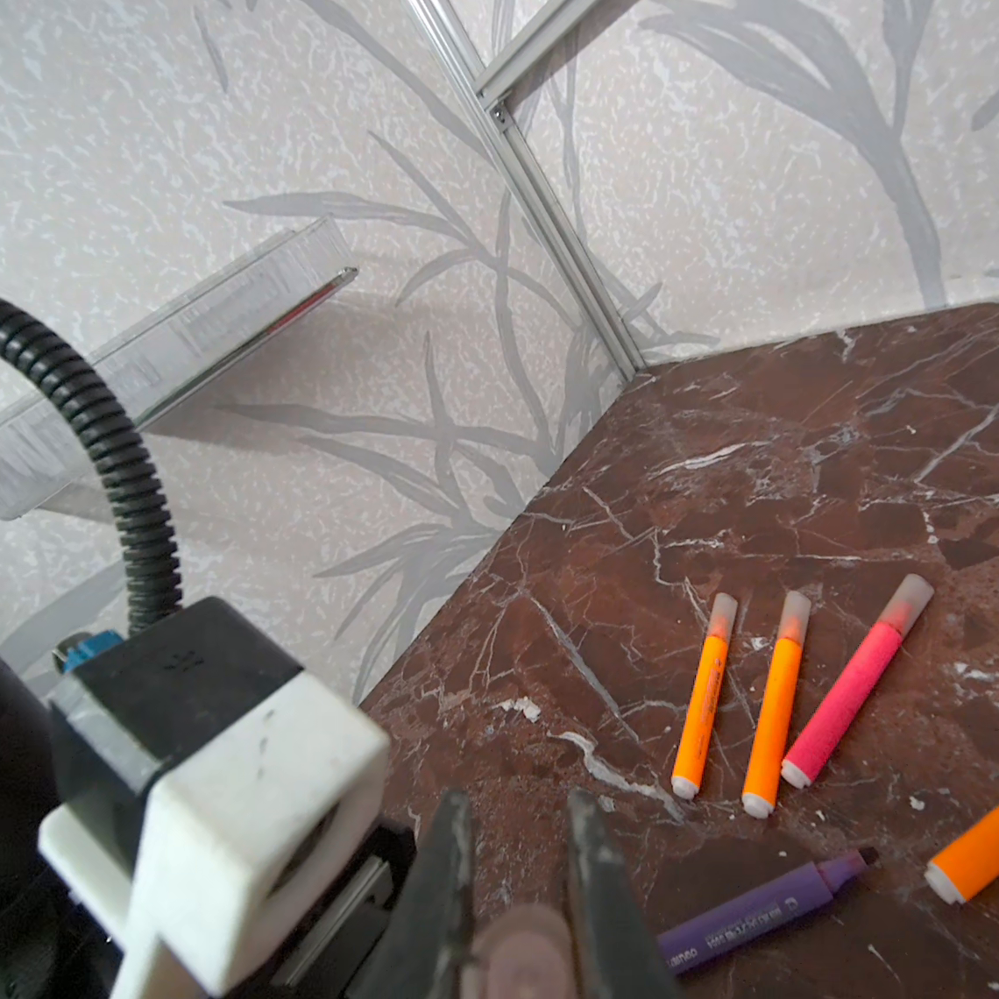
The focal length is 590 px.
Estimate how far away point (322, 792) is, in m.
0.088
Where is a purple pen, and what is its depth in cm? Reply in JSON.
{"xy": [809, 885], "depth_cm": 26.2}
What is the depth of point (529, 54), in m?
0.648
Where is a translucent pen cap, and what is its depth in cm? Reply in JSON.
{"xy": [914, 590], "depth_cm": 33.4}
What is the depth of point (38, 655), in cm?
53.6
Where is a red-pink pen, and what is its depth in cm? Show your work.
Pixel: (826, 725)
Edge pixels: (790, 783), (923, 578)
Span in pixels = √((923 - 790)² + (783 - 578)²) = 244 px
Physical span ≈ 13.4 cm
Depth = focal length · physical span / span in pixels = 590 · 13.4 / 244 = 32.4 cm
